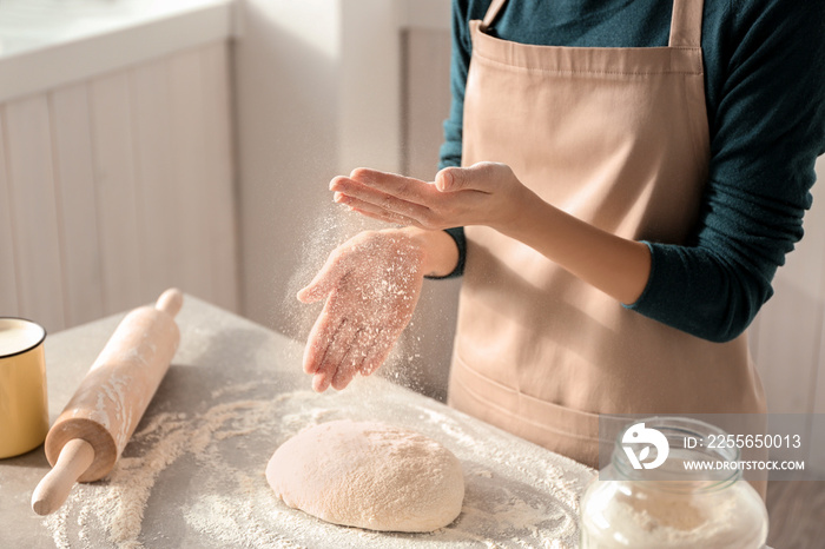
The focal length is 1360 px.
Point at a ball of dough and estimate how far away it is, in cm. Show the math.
Pixel: (368, 477)
Edge pixels: (269, 463), (462, 489)
Span in pixels = sqrt((462 - 269)^2 + (489 - 463)^2) = 195 px
Real span ≈ 18.9 cm
Distance = focal length * real span / span in pixels = 1360 * 18.9 / 195 = 131.8 cm
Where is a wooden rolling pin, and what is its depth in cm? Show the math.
Pixel: (110, 402)
Edge pixels: (39, 513), (178, 291)
Span in pixels = sqrt((178 - 39)^2 + (513 - 291)^2) = 262 px
Real span ≈ 26.7 cm
Distance = focal length * real span / span in pixels = 1360 * 26.7 / 262 = 138.6 cm
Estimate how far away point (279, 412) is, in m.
1.51
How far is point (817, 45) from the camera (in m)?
1.32
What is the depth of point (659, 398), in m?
1.46
